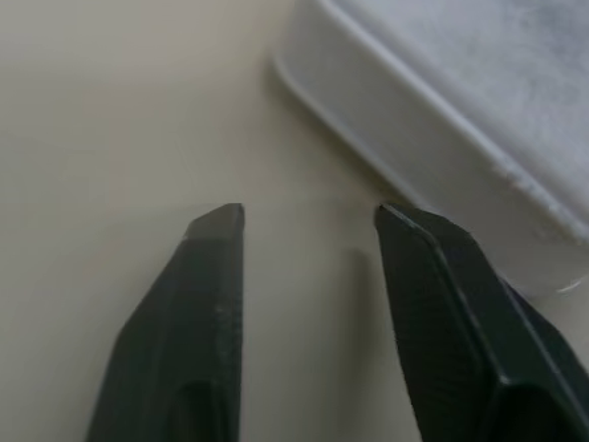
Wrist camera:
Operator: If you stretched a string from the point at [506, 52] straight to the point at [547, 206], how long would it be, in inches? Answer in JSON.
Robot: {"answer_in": 1.2}
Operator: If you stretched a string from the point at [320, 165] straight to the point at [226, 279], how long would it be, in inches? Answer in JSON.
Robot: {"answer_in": 2.2}
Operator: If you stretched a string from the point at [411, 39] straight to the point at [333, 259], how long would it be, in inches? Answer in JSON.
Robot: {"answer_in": 1.8}
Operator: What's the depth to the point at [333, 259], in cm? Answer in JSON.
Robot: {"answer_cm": 10.8}
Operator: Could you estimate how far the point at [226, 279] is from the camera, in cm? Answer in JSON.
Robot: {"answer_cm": 7.0}
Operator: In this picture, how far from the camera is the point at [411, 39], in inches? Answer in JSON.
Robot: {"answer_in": 3.7}
